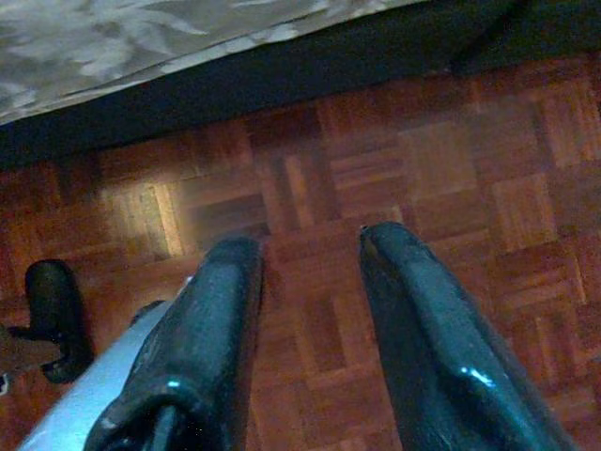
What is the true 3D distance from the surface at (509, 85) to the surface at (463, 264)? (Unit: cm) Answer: 35.6 cm
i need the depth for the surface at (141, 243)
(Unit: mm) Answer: 651 mm
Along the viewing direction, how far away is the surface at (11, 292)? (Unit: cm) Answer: 63.5 cm
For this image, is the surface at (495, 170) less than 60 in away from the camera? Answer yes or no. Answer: yes
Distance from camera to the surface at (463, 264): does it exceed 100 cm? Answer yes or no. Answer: no
